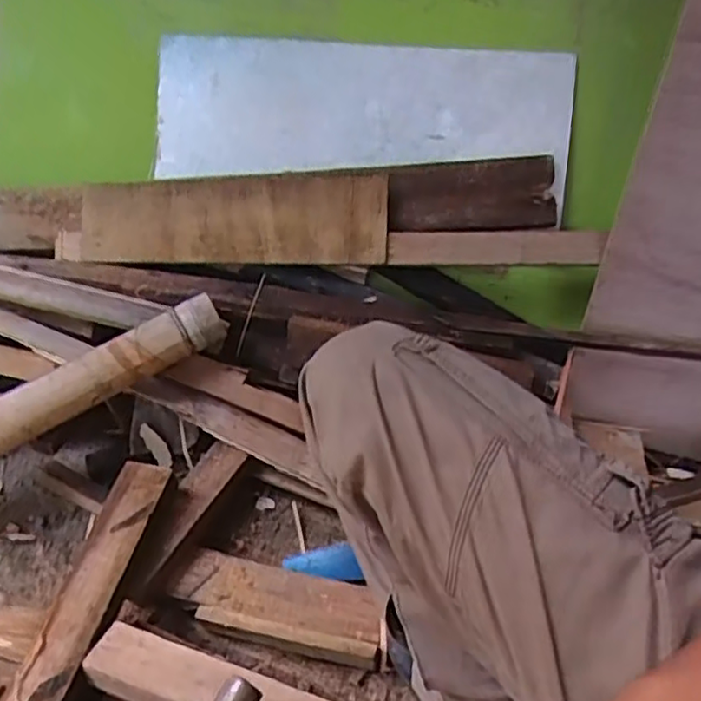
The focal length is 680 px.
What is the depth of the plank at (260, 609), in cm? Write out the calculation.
Edges: (166, 583), (380, 635)
True size ≈ 25.6 cm
Size in the image = √((380 − 166)² + (635 − 583)²) = 220 px
Depth = focal length × true size / size in the image = 680 × 25.6 / 220 = 79.1 cm
